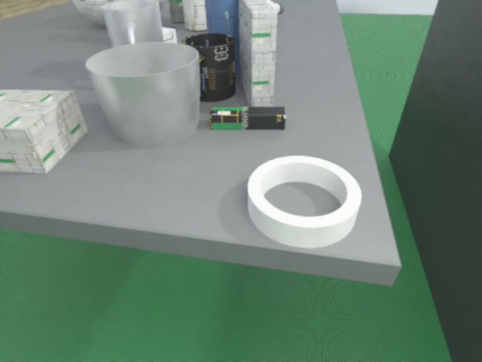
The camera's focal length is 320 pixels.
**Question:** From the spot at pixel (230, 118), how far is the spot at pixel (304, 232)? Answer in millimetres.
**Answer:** approx. 207 mm

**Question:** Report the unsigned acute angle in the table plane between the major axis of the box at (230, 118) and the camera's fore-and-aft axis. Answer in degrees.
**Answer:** approx. 87°

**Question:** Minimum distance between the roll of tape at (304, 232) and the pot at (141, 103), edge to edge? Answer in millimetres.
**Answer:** approx. 124 mm

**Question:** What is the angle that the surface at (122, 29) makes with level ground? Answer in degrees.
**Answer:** approx. 88°

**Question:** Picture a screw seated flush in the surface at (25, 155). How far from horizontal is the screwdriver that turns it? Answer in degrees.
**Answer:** approx. 0°

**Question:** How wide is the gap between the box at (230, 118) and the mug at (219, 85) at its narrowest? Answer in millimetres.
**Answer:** approx. 41 mm

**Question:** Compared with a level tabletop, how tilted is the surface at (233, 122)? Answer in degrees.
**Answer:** approx. 90°

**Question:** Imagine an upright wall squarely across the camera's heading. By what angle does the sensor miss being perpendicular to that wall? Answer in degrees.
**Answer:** approx. 52°

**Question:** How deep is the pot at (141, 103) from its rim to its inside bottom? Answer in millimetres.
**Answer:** approx. 86 mm

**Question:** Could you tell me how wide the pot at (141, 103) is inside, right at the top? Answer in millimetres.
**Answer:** approx. 124 mm

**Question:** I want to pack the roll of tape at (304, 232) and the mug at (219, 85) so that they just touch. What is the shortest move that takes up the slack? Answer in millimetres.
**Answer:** approx. 189 mm

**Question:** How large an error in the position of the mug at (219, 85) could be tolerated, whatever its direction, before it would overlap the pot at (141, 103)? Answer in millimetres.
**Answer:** approx. 7 mm

